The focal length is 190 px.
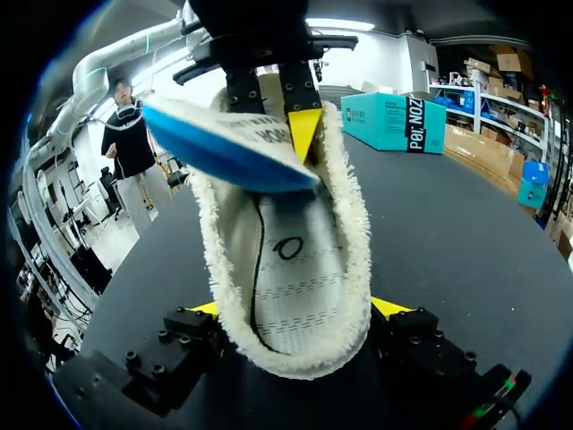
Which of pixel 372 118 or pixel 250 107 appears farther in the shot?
pixel 372 118

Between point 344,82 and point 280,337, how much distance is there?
12.357 feet

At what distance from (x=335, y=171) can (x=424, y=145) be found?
461 millimetres

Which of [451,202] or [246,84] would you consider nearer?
[246,84]

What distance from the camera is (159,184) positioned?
1.311m

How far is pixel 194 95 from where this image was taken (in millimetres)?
2318

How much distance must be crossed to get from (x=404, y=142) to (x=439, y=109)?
0.516ft

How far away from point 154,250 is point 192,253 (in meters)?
0.069

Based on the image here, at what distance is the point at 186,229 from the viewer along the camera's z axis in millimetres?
206

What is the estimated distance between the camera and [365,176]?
27.5 cm

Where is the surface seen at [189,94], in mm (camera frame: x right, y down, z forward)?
(-1933, -2369, 2276)

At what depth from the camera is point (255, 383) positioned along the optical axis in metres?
0.073

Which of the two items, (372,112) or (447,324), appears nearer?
(447,324)

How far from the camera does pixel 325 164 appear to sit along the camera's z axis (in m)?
0.096

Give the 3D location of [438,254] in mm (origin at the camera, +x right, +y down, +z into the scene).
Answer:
(123, 23, 131)

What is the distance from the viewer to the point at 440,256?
130mm

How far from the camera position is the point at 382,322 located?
7.2cm

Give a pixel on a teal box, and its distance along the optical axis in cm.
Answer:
(385, 122), 35.0 cm
